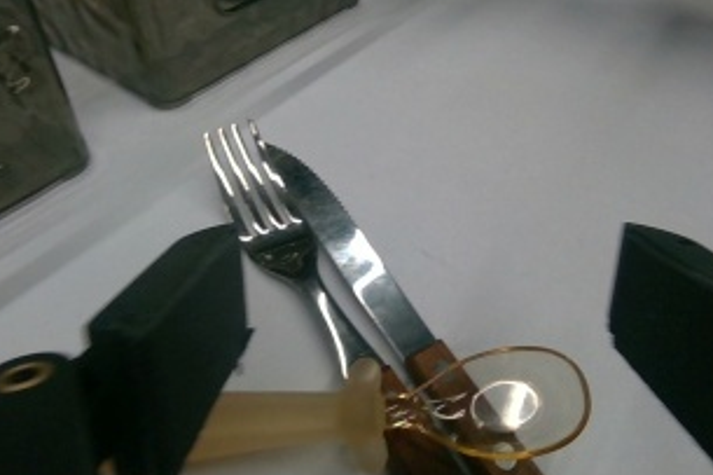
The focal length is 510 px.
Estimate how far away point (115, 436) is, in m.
0.065
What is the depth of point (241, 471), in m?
0.129
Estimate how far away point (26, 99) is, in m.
0.160
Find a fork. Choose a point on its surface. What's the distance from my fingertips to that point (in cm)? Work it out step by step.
Where the fingertips would meet: pixel (426, 254), depth ≈ 11.4 cm
Fork: pixel (279, 242), depth ≈ 17.4 cm
Forward = object depth - fingertip depth = 17.4 - 11.4 = 6.0 cm
Right of the fingertips ≈ -4.5 cm
Down from the fingertips ≈ 0.0 cm
Total distance = √(forward² + right² + down²) = √(6.0² + (-4.5)² + 0.0²) = 7.5 cm
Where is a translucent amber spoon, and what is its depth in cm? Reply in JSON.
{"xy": [513, 412], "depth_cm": 13.9}
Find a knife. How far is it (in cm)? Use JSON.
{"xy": [333, 218], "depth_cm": 18.3}
